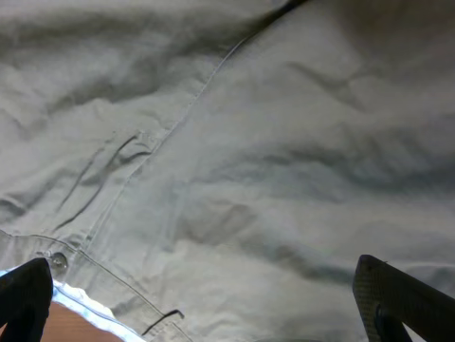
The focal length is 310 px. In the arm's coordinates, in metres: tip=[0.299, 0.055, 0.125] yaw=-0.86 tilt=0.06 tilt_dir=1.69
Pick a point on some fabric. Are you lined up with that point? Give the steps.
Fabric: pixel (214, 145)
Where the gripper would land: (211, 145)
Gap right in the picture ~ 0.003 m
Gap up in the picture ~ 0.000 m
Picture right, in the arm's axes = (cos(yaw), sin(yaw)) = (cos(-0.86), sin(-0.86)) = (0.652, -0.758)
Picture up, in the arm's axes = (-sin(yaw), cos(yaw)) = (0.758, 0.652)
Move = gap right * picture right + gap up * picture up = 0.003 * (0.652, -0.758) + 0.000 * (0.758, 0.652) = (0.002, -0.002) m
Goal = tip + move = (0.299, 0.055) + (0.002, -0.002) = (0.301, 0.053) m
Length of the move = sqrt(0.002**2 + (-0.002)**2) = 0.003 m
Lined up (within 0.02 m)? 0.003 < 0.02, so yes
